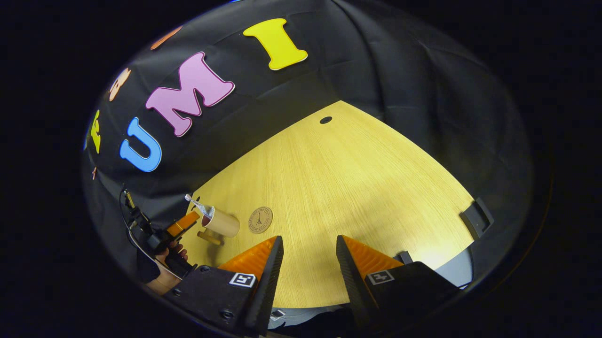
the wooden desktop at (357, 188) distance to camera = 0.296 meters
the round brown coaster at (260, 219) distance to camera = 0.380 meters
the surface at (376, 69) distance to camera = 0.424 meters
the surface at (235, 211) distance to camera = 0.462 meters
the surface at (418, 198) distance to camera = 0.207 meters
